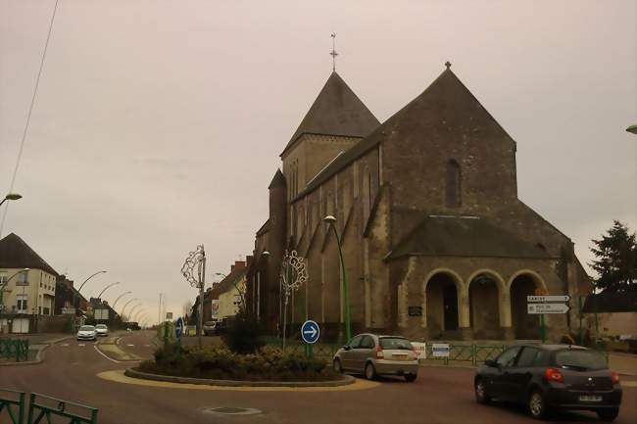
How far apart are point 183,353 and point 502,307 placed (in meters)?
22.8

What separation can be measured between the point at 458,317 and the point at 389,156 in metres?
10.9

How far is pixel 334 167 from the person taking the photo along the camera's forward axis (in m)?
53.0

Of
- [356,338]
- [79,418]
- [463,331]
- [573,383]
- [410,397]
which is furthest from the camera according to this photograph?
[463,331]

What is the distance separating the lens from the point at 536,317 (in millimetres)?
38656

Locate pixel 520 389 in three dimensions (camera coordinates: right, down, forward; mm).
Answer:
(3708, 3250, 12070)

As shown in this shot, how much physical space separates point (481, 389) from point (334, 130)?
5106 cm

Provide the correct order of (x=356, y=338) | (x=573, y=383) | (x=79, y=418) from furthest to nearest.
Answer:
(x=356, y=338) → (x=573, y=383) → (x=79, y=418)

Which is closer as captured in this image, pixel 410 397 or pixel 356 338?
pixel 410 397

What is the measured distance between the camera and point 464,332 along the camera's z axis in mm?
35781

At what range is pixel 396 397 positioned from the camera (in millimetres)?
14547

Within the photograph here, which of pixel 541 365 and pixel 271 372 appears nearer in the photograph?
pixel 541 365

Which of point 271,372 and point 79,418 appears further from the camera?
point 271,372

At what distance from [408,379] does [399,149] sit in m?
24.6

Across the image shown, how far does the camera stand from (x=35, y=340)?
49688 millimetres

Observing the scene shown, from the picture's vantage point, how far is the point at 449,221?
41.2 m

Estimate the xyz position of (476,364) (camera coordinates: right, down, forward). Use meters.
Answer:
(6.32, 6.11, 26.31)

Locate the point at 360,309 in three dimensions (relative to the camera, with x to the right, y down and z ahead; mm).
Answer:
(2610, 6141, 41281)

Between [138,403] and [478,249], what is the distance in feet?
91.9

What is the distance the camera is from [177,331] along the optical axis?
952 inches

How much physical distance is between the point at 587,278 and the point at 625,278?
20845 millimetres

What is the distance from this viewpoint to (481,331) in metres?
38.6

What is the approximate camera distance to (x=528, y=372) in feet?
39.1
